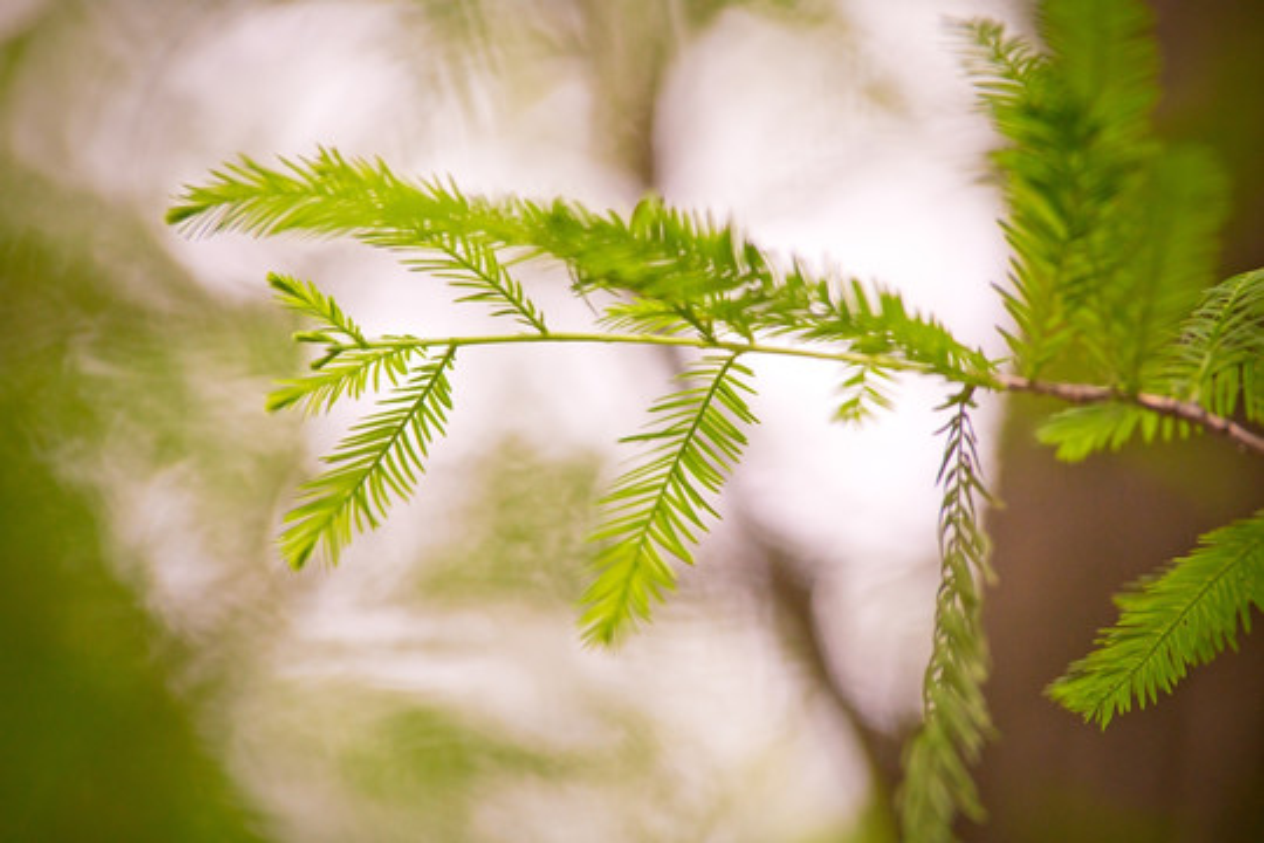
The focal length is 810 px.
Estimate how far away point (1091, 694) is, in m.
0.200
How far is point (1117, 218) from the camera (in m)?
0.143
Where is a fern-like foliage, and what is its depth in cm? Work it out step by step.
Position in the image: (591, 249)
Endpoints: (190, 193), (991, 368)
Apparent size = √((991 - 190)² + (368 - 193)²) = 820 px
True size ≈ 17.1 cm
Distance = focal length · true size / apparent size = 810 · 17.1 / 820 = 16.9 cm
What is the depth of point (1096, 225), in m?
0.143
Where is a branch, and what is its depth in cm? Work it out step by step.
Position in the image: (649, 343)
Endpoints: (331, 347), (930, 371)
Apparent size = √((930 - 331)² + (371 - 347)²) = 599 px
True size ≈ 13.2 cm
Distance = focal length · true size / apparent size = 810 · 13.2 / 599 = 17.8 cm
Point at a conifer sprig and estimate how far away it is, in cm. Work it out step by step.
Position in the image: (665, 495)
Endpoints: (595, 642), (736, 354)
Apparent size = √((736 - 595)² + (642 - 354)²) = 321 px
True size ≈ 7.3 cm
Distance = focal length · true size / apparent size = 810 · 7.3 / 321 = 18.4 cm
